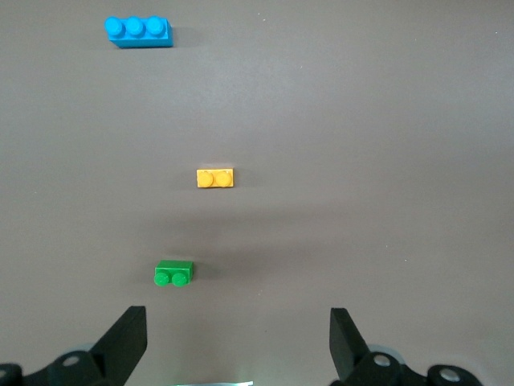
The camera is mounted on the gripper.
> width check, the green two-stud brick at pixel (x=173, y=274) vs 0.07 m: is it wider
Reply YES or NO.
NO
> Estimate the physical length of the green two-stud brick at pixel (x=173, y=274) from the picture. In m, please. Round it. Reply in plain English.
Around 0.07 m, longest side.
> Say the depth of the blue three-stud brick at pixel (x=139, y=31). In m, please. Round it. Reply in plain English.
Somewhere near 0.49 m.
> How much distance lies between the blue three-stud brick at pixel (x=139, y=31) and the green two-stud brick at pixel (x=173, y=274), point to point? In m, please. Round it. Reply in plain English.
Straight line: 0.41 m.
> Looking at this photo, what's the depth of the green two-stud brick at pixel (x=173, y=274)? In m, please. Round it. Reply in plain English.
Looks like 0.57 m.
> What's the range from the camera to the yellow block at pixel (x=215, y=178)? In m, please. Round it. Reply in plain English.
The depth is 0.54 m.
